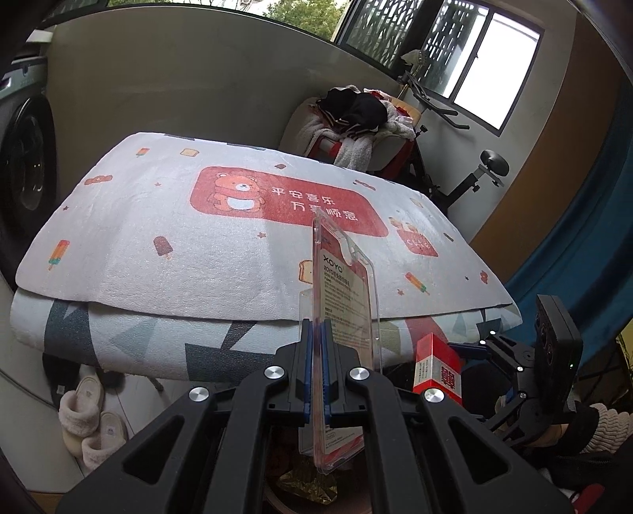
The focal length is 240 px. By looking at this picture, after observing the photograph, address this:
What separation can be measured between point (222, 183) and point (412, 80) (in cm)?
151.6

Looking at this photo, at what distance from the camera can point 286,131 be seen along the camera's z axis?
1.26m

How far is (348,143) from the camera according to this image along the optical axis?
3.533ft

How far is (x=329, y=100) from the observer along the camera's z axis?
1.10m

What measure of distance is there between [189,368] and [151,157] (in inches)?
17.37

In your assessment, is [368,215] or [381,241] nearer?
[381,241]

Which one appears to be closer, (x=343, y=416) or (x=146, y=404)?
(x=343, y=416)

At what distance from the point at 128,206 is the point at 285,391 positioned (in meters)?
0.36

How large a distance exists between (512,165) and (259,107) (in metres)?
1.57

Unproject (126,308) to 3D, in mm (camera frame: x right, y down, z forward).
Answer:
(-192, 46, 190)

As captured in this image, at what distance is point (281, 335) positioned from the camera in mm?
244

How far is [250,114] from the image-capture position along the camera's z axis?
1.09m

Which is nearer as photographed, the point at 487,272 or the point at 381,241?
the point at 381,241

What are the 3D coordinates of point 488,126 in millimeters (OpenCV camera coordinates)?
(1251, -983, 1213)

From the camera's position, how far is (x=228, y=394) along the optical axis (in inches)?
2.98

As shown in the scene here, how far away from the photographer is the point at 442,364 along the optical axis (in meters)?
0.20

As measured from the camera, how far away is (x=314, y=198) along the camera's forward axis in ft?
1.56

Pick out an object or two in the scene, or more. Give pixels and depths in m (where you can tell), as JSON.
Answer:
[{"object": "bear-print cloth", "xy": [197, 237], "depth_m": 0.295}, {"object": "clear plastic package", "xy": [344, 300]}]
